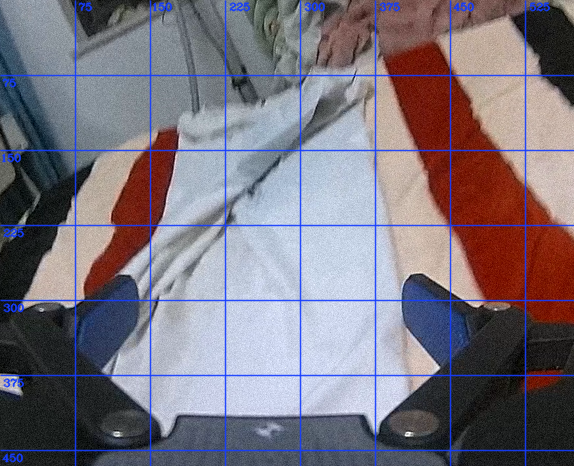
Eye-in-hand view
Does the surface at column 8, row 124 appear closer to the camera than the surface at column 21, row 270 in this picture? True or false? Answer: false
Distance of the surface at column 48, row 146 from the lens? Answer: about 190.8 centimetres
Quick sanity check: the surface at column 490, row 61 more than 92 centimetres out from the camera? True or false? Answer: false
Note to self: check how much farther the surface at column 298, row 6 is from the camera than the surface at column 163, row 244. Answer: about 75.7 centimetres
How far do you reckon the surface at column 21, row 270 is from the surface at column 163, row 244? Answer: about 22.2 centimetres
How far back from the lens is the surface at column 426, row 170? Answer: about 44.3 centimetres
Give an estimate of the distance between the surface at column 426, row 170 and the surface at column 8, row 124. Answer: about 184.8 centimetres
